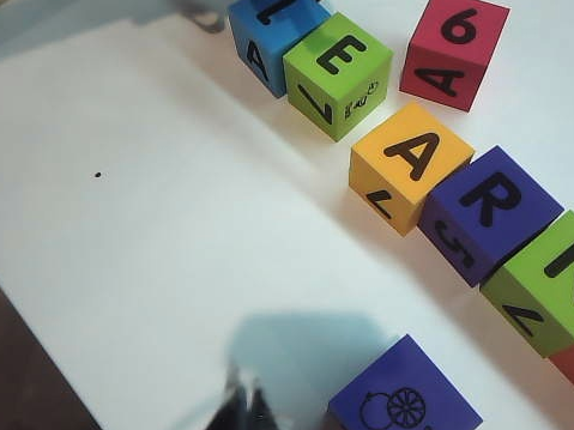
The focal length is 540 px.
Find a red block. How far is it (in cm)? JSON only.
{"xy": [455, 48], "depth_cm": 34.2}
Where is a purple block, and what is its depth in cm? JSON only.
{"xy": [404, 412], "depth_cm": 25.5}
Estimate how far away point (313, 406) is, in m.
0.30
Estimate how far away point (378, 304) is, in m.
0.33
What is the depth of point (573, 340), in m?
0.27
